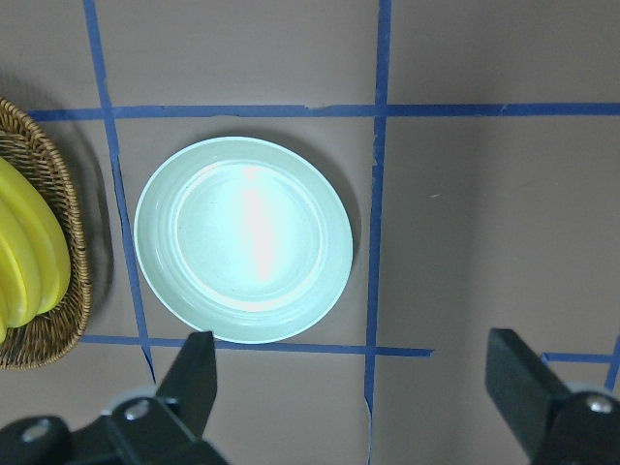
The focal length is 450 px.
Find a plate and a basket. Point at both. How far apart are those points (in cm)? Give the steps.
Plate: pixel (244, 241), depth ≈ 42.1 cm
Basket: pixel (35, 344), depth ≈ 46.1 cm
Gap across the image ≈ 24.5 cm
Depth gap = 46.1 − 42.1 = 4.0 cm
Straight-line distance = √(gap across the image² + depth gap²) = √(24.5² + 4.0²) = 24.8 cm
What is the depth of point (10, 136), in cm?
40.2
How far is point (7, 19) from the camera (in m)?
0.378
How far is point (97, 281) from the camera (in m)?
0.457
